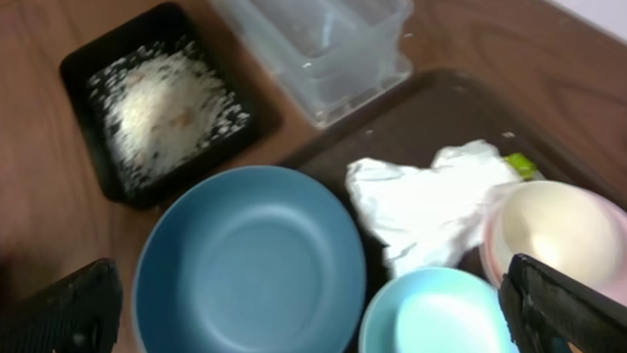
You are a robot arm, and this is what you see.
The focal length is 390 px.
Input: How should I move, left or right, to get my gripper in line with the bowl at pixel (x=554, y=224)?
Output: Going by the photo, right.
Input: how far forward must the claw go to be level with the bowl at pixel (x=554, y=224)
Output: That'd be 16.1 centimeters.
